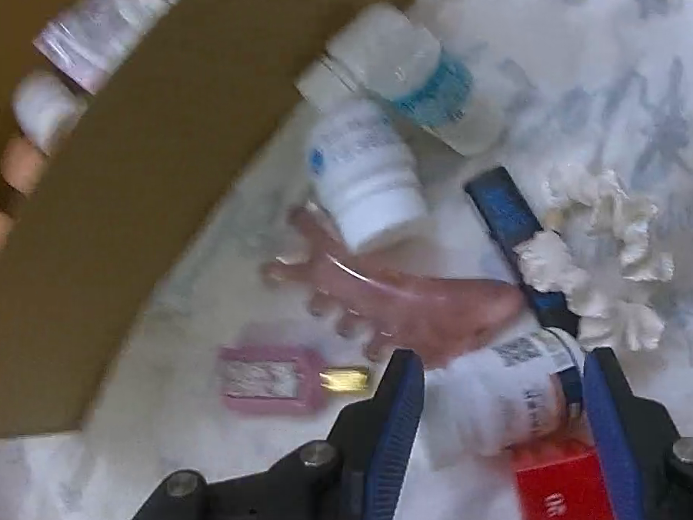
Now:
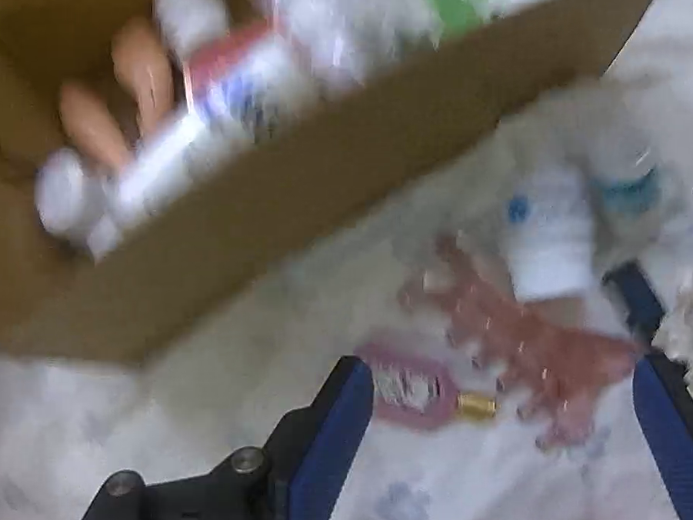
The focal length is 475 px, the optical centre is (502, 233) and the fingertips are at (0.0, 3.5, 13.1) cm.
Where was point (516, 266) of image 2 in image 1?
[339, 219]
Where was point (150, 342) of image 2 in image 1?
[82, 402]
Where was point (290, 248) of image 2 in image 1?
[156, 280]
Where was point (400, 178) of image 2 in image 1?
[225, 179]
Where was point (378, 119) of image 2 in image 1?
[144, 124]
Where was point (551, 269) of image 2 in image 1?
[364, 210]
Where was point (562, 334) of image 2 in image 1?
[426, 283]
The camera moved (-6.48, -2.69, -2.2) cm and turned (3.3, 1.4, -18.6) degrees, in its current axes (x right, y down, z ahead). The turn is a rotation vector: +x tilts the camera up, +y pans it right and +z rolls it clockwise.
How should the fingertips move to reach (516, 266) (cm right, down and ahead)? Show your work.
Same point in image 1: (339, 219)
Lens distortion: small
Without the rotation = (339, 219) rotated by (-3.3, -1.4, 18.6) degrees = (335, 192)
Shift in x = 335 − 516 = -181 px
Pixels from centre = 335 − 502 = -167 px
Depth = (focal length × move right − pixels from centre × move ahead) / shift = (475 × (-6.48) − (-167) × (-2.2)) / (-181) = (-3078 − 367.4) / (-181) = -3445.4 / (-181) = 19.0 cm
Right of the camera = (x − centre x) × depth / focal length = (516 − 502) × 19.0 / 475 = 0.6 cm
Down from the camera = (y − centre y) × depth / focal length = (266 − 233) × 19.0 / 475 = 1.3 cm
Offset = (right, down, depth) − fingertips = (0.6, 1.3, 19.0) − (0.0, 3.5, 13.1) = (0.6, -2.2, 5.9) cm
Is that point where the fingertips would close? no
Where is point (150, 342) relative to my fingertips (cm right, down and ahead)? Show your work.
Same point in image 1: (82, 402)
Lens distortion: too large to triangulate
Estimated depth ≈ 14.8 cm
Right of the camera ≈ -14.1 cm
Down from the camera ≈ 4.4 cm
Offset = (right, down, depth) − fingertips = (-14.1, 4.4, 14.8) − (0.0, 3.5, 13.1) = (-14.1, 0.9, 1.7) cm
Is that point where the fingertips would close? no
